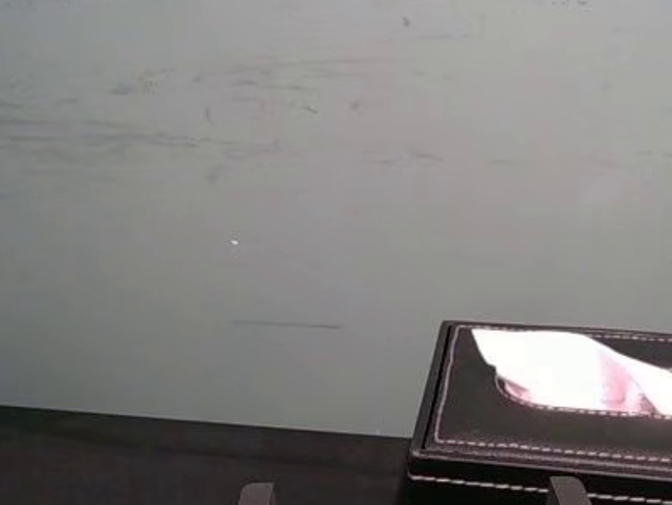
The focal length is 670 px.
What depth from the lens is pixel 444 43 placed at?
0.587 m

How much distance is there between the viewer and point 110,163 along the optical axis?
0.698 m

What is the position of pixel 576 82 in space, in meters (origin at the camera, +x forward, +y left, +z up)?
(0.572, -0.207, 0.146)

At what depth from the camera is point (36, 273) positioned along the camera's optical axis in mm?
762

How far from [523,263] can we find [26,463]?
0.447 m

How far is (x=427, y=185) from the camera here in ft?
2.066

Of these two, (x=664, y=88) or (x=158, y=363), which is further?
(x=158, y=363)

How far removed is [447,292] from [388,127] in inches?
6.69

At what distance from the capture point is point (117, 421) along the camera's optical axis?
450 mm

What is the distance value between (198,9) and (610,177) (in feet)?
1.319

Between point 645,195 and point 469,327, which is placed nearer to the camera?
point 469,327

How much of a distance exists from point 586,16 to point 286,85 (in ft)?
0.878

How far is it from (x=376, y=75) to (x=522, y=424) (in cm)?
41.5

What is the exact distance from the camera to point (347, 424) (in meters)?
0.735

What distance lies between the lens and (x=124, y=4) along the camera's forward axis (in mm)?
643

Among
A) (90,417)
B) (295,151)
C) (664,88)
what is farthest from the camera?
(295,151)

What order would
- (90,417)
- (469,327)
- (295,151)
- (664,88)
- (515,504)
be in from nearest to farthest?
(515,504) → (469,327) → (90,417) → (664,88) → (295,151)

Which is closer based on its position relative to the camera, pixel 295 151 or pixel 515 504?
pixel 515 504

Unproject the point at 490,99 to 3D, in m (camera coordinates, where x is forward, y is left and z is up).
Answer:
(0.593, -0.137, 0.135)

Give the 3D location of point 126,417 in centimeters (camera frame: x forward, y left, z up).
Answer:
(45.2, 14.2, -11.2)

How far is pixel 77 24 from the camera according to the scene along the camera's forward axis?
0.659 metres

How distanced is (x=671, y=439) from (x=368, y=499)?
0.174 metres

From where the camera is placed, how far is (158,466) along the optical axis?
0.402 metres
